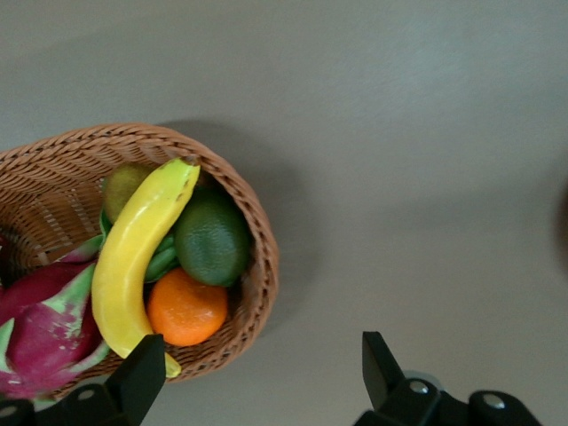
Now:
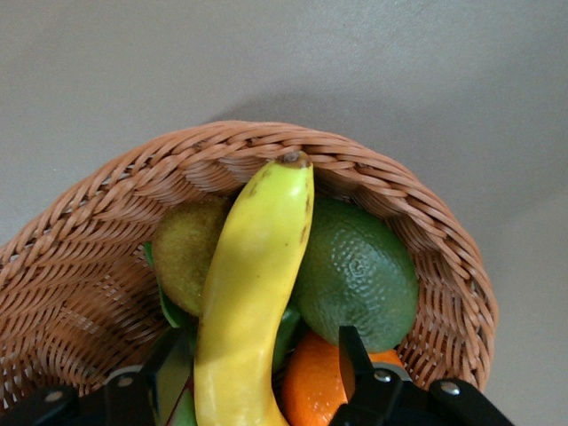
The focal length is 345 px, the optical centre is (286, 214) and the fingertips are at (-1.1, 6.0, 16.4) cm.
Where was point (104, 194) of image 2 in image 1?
[90, 140]
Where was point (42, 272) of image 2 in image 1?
[36, 169]
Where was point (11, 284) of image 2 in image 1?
[16, 169]
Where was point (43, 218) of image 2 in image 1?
[52, 139]
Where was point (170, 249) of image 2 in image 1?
[115, 184]
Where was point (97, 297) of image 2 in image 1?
[61, 200]
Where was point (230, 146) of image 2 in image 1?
[165, 142]
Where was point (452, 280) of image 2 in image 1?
[258, 258]
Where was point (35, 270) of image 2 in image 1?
[33, 166]
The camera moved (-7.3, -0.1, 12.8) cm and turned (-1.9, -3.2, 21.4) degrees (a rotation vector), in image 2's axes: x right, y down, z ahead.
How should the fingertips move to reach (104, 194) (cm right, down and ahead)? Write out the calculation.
Same point in image 1: (90, 140)
Lens distortion: small
With the camera's turn undone = (90, 140) rotated by (1.9, 3.2, -21.4) degrees = (99, 202)
Parallax in y = 202 - 194 = 8 px, too small to triangulate
Depth: about 15.7 cm
Right of the camera = (x - centre x) * depth / focal length = (104 - 286) * 15.7 / 345 = -8.3 cm
Down from the camera = (y - centre y) * depth / focal length = (194 - 214) * 15.7 / 345 = -0.9 cm
From the fingertips = (right, down, depth) - fingertips = (-8.3, -0.9, 15.7) - (-1.1, 6.0, 16.4) = (-7.2, -6.9, -0.7) cm
Between the fingers? no
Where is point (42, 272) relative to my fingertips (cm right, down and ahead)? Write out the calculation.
Same point in image 1: (36, 169)
Lens distortion: small
With the camera's turn undone = (36, 169) rotated by (1.9, 3.2, -21.4) degrees = (63, 247)
Parallax in y = 247 - 272 = -25 px
Pixels from centre = 247 - 214 = 33 px
Depth = (focal length * move down - pixels from centre * move ahead) / parallax = (345 * (-0.1) - 33 * 12.8) / (-25) = (-34.5 - 422.4) / (-25) = -456.9 / (-25) = 18.3 cm
Right of the camera: about -13.2 cm
Down from the camera: about 3.1 cm
From the fingertips = (right, down, depth) - fingertips = (-13.2, 3.1, 18.3) - (-1.1, 6.0, 16.4) = (-12.1, -2.9, 1.9) cm
Between the fingers? no
